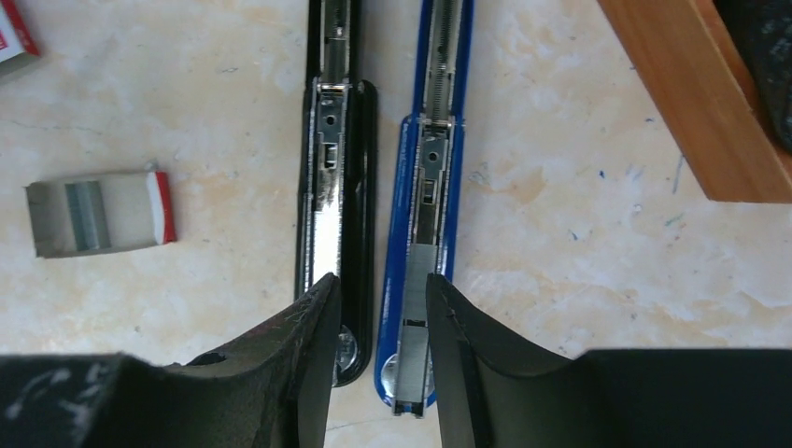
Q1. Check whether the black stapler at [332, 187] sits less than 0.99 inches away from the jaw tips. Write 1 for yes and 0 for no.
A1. 0

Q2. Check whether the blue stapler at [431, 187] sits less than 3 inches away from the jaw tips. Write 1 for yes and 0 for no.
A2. 1

